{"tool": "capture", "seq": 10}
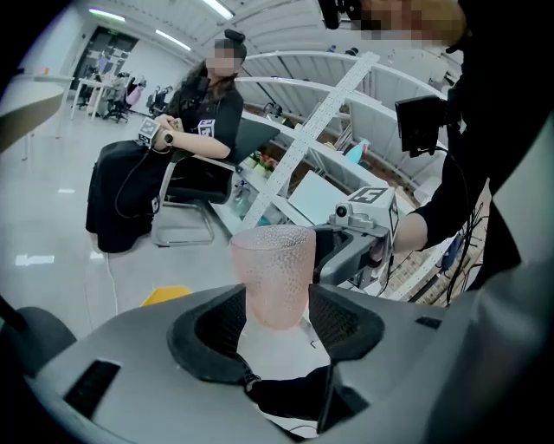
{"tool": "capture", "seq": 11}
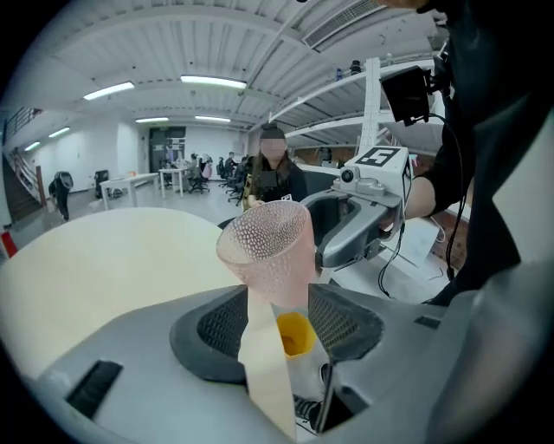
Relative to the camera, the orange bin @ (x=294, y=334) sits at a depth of 65.7 cm.
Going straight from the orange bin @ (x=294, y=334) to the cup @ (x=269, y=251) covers 83.9 cm.
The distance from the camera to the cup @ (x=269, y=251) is 15.9 cm.
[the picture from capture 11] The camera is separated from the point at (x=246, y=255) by 14.3 cm.
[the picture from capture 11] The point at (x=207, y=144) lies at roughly 426.5 cm from the camera.
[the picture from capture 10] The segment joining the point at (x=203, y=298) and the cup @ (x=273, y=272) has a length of 4.9 cm.
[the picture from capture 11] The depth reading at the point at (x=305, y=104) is 137.5 cm.
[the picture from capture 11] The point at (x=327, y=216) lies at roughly 18.6 cm from the camera.
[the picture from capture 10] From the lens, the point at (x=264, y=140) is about 70.9 cm away.
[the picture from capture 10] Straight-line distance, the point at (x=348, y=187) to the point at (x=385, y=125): 62.2 cm.
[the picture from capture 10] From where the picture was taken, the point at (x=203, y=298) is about 6.1 cm away.
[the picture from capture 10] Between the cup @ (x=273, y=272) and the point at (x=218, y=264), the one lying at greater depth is the point at (x=218, y=264).
